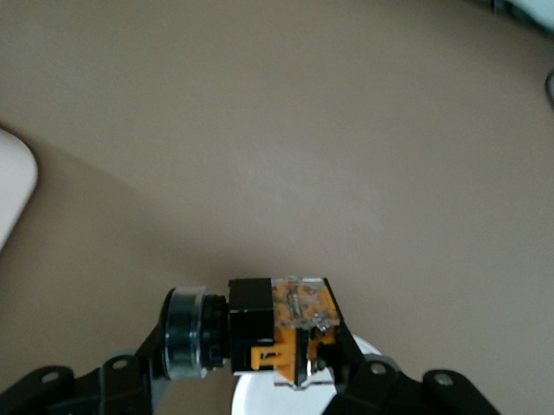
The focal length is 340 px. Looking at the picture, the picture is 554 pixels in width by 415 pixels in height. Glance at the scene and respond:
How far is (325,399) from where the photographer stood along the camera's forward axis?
0.364m

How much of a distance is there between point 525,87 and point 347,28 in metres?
0.214

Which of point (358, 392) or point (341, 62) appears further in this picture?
point (341, 62)

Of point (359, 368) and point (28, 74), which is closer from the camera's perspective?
point (359, 368)

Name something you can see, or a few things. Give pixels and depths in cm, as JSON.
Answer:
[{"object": "small black-and-orange push-button switch", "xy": [281, 334], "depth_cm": 11.9}]

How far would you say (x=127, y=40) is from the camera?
38.8 centimetres

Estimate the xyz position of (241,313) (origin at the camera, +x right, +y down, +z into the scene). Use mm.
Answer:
(-14, 37, 120)

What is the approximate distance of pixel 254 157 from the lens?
38.0 centimetres

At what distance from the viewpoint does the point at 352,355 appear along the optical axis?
120 millimetres

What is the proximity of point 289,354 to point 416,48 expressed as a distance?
38.7 centimetres

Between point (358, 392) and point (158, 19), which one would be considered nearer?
point (358, 392)

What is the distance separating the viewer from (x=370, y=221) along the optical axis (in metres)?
0.375

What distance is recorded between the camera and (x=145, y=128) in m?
0.383

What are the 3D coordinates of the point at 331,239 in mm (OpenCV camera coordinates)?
(59, 35, 375)

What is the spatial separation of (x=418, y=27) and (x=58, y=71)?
422 millimetres

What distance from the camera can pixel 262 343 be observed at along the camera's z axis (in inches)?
4.64

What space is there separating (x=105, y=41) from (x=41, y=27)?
0.078 metres

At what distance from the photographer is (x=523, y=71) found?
38.0cm
